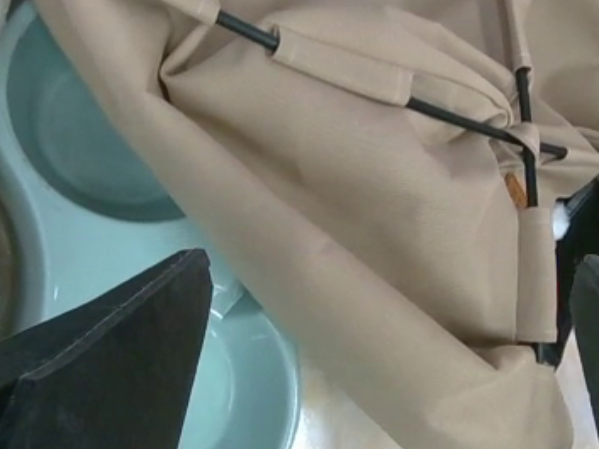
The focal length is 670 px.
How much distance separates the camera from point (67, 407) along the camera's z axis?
92 millimetres

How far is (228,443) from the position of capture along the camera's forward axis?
370mm

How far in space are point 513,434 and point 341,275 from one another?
0.411 feet

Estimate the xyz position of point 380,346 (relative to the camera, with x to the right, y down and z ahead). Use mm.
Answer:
(36, 52, 287)

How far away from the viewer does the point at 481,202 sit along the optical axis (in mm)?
319

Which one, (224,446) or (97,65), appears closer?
(97,65)

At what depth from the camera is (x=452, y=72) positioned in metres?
0.325

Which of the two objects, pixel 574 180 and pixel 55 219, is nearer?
pixel 55 219

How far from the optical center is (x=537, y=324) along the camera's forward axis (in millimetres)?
337

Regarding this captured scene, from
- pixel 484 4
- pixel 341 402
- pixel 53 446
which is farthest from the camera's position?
pixel 341 402

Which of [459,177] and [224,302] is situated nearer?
[459,177]

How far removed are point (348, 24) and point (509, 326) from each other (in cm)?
17.2

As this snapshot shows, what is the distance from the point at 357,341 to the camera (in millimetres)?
288

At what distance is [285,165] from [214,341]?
5.03 inches

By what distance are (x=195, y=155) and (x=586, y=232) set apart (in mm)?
339

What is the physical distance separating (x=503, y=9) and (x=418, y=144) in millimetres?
143

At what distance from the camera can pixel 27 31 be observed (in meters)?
0.316

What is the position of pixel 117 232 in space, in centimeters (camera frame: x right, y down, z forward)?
(-8.4, 0.4, 32.4)

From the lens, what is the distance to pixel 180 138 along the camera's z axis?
0.875 feet

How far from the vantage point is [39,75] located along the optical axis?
0.347 meters

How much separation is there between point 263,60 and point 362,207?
0.079 meters

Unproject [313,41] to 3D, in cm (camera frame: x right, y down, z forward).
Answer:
(0.6, -8.0, 28.9)

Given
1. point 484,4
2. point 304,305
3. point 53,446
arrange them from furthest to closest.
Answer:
point 484,4 → point 304,305 → point 53,446
